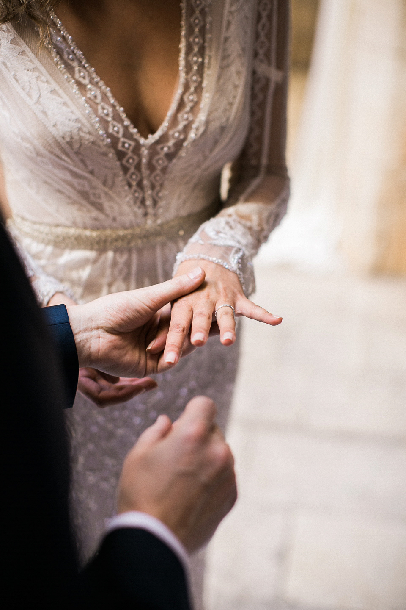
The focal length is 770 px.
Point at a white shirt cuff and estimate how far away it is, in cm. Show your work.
Pixel: (152, 529)
Edges: (116, 515), (188, 555)
Apparent span = √((188 - 116)² + (555 - 515)²) = 82 px
Real span ≈ 8.8 cm
Distance = focal length × real span / apparent span = 770 × 8.8 / 82 = 82.6 cm
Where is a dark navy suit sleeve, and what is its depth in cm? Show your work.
Pixel: (63, 346)
Edges: (55, 306), (72, 406)
Apparent span = √((72 - 55)² + (406 - 306)²) = 101 px
Real span ≈ 13.2 cm
Distance = focal length × real span / apparent span = 770 × 13.2 / 101 = 100.6 cm
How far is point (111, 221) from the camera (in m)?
1.287
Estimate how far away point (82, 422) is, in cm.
143.3
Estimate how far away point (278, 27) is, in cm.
127.1
